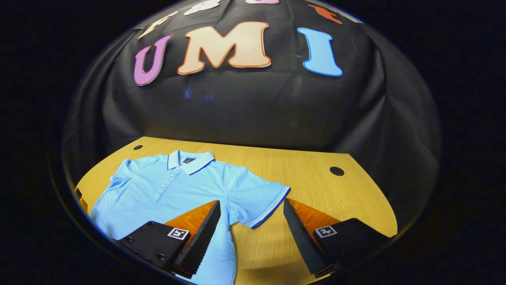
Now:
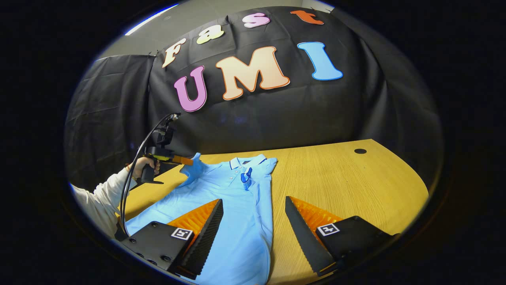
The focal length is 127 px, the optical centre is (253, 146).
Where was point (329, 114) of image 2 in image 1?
[308, 115]
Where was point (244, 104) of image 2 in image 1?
[202, 82]
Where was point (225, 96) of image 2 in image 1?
[180, 70]
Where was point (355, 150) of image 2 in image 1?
[329, 167]
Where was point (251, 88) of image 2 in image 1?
[216, 63]
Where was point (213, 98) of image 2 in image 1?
[167, 71]
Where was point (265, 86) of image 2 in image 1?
[236, 63]
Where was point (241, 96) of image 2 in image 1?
[200, 72]
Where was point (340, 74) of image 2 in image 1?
[339, 72]
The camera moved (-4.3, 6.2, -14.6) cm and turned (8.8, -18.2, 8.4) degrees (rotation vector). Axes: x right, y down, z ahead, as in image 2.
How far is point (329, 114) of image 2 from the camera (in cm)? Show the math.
Match in image 1: (308, 115)
Lens distortion: too large to triangulate
Depth by eye ≈ 51.1 cm
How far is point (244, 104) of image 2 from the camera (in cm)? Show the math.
Match in image 1: (202, 82)
Lens distortion: too large to triangulate
Depth by eye ≈ 62.8 cm
